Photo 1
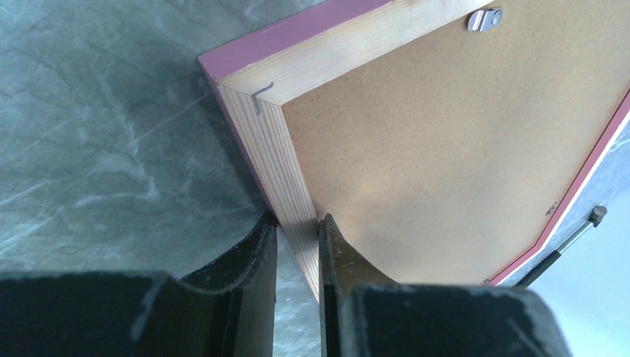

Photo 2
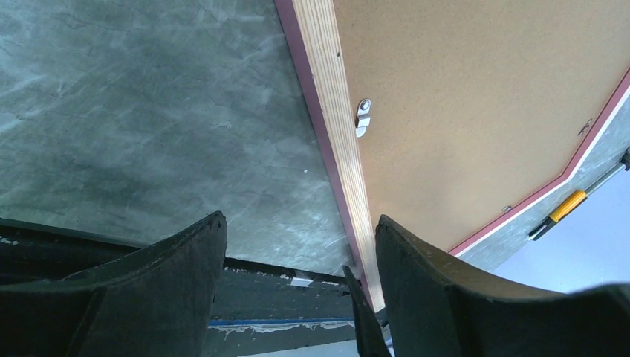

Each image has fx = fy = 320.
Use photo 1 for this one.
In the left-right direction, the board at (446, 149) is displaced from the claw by 7.8 cm right.
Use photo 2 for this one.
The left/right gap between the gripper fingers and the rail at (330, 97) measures 1.3 cm right.
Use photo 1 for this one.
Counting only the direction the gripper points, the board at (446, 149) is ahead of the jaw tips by 4.3 cm.
